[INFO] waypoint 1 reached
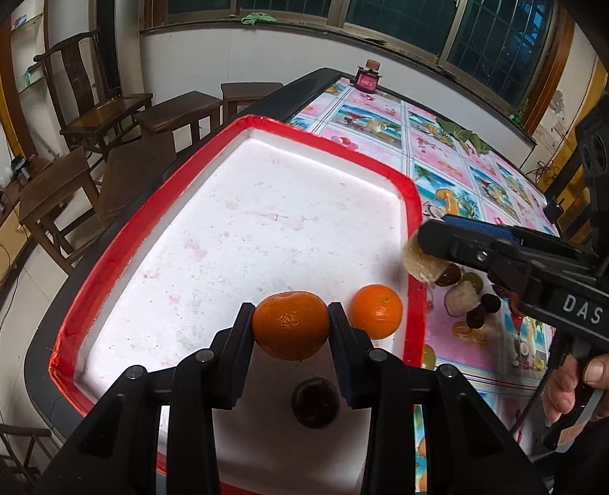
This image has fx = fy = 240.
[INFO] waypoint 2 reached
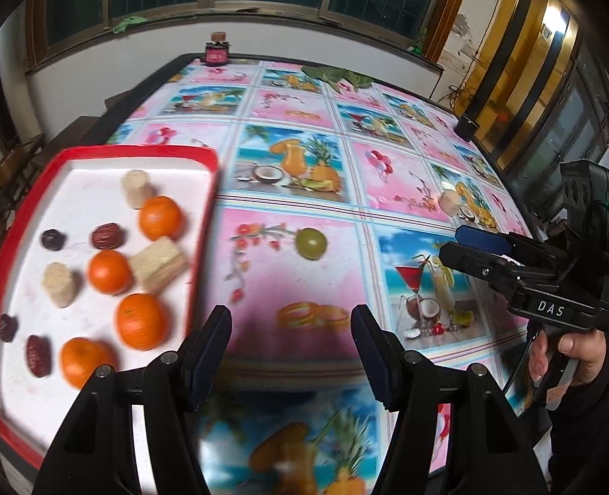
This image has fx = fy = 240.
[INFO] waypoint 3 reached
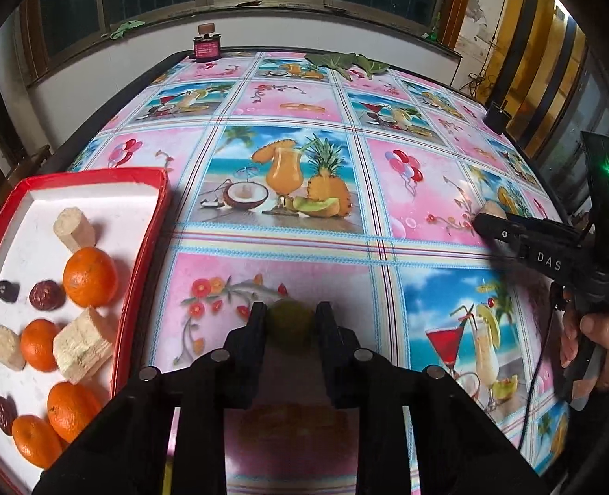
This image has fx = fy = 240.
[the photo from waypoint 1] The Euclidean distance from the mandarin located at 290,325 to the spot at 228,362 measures 33 millimetres.
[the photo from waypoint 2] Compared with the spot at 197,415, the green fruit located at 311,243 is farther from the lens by 90 millimetres.
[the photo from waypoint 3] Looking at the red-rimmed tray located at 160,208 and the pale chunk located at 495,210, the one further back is the pale chunk.
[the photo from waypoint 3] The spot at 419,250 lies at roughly 167 millimetres from the camera.
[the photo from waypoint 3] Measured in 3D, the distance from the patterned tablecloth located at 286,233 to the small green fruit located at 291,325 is 69 millimetres.
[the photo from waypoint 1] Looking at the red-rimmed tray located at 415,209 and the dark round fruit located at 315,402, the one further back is the red-rimmed tray.
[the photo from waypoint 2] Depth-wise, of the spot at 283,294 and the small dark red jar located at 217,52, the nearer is the spot at 283,294.
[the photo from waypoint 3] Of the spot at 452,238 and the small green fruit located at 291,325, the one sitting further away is the spot at 452,238.
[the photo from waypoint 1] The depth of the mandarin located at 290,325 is 99 millimetres.
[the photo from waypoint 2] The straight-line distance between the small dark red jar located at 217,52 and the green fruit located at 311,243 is 526 millimetres.
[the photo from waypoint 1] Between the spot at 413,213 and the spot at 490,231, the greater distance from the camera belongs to the spot at 413,213.
